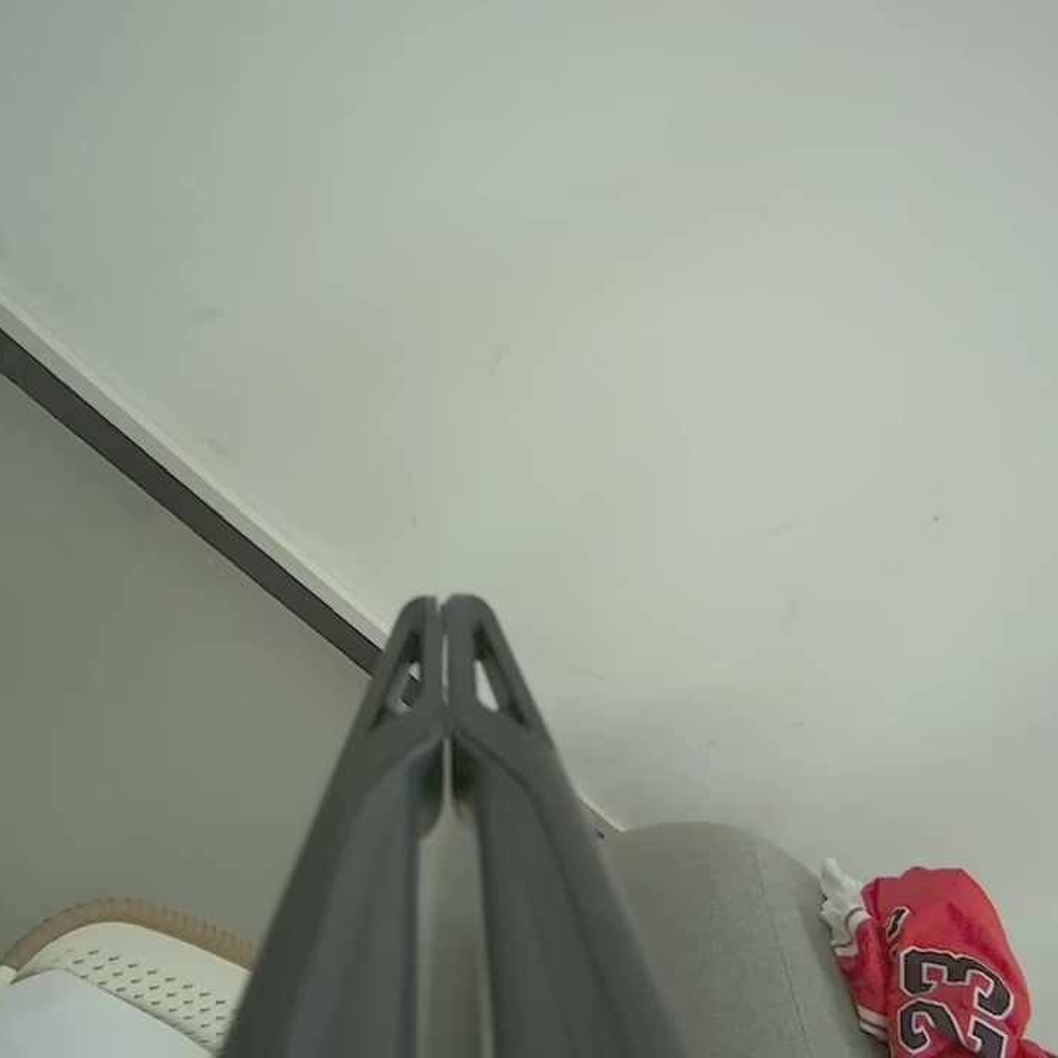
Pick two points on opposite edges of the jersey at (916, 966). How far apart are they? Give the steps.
Physical size: about 12.0 cm
Edge pixels: (851, 989), (1004, 936)
Size in pixels = sqrt((1004 - 851)^2 + (989 - 936)^2) = 162 px
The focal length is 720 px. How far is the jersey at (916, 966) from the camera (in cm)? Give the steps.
Distance = focal length * physical size / size in pixels = 720 * 12.0 / 162 = 53.3 cm
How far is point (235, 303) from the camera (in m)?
0.622
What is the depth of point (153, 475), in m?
0.726
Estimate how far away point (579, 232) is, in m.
0.565
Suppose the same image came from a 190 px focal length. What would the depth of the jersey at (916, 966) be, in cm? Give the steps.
Distance = focal length * physical size / size in pixels = 190 * 12.0 / 162 = 14.1 cm
